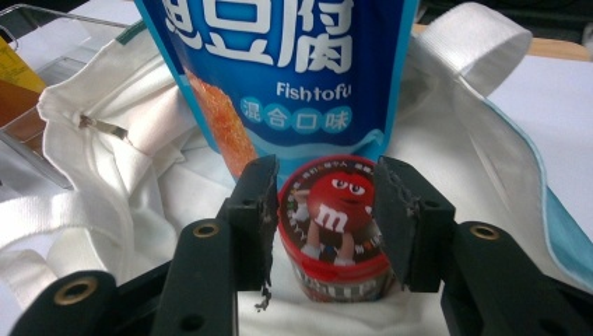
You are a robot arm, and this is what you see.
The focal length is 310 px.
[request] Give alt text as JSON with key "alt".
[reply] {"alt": "A black gripper around a red M&M's container, with a blue snack pouch behind it on a white fabric bag"}
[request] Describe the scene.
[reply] Two black gripper fingers sit on either side of a round red container with a cartoon candy character on its lid. Behind it stands a blue snack pouch, and white fabric with straps is spread beneath them. A wire basket is partly visible on the left.
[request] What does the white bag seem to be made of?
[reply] Woven fabric, perhaps canvas
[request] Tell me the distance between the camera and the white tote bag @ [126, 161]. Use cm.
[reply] 22.0 cm
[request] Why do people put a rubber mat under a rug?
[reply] It helps keep the rug from slipping on the floor.
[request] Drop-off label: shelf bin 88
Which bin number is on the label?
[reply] The label says bin 88.
